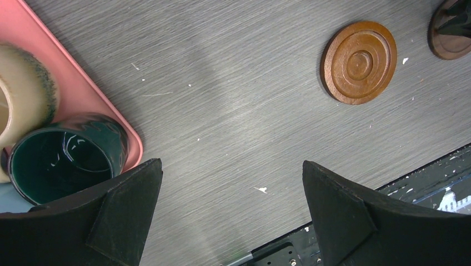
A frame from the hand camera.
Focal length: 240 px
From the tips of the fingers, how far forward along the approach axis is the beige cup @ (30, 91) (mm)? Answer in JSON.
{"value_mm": 82}
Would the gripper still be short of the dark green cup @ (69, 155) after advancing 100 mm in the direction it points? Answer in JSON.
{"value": false}
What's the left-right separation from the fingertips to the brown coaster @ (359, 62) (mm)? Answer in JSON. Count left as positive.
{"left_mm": -172}
